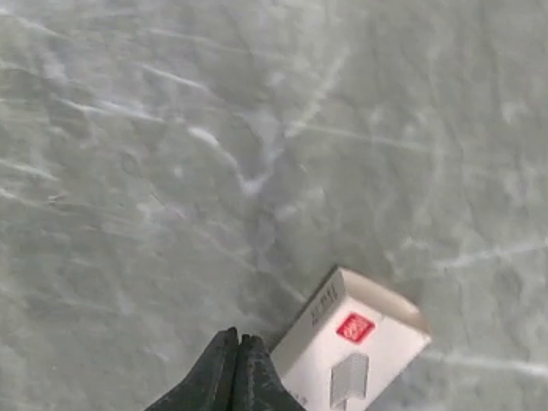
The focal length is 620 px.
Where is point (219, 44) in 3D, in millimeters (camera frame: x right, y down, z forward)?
(-13, -38, 152)

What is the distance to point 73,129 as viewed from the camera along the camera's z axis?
161 millimetres

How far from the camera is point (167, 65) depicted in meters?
0.154

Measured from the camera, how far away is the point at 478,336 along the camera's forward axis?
191mm

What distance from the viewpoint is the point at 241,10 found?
0.149 meters

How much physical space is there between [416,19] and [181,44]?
5.6 centimetres

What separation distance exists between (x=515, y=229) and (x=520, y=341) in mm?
41

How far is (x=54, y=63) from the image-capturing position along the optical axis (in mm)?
154

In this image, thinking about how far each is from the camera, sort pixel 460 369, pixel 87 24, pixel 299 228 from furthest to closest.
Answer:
pixel 460 369 → pixel 299 228 → pixel 87 24

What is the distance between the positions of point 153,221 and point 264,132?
0.133 ft

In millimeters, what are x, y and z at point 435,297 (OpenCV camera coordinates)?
(49, 28, 184)

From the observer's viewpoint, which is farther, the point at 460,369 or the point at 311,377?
the point at 460,369

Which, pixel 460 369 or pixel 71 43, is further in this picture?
pixel 460 369

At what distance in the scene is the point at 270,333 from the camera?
0.189 m

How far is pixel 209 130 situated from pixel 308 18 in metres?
0.037

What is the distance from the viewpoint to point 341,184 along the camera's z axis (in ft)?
0.551

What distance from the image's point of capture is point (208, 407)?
92 millimetres

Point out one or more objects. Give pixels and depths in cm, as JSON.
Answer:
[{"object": "small white box", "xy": [349, 350], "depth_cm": 17.1}]
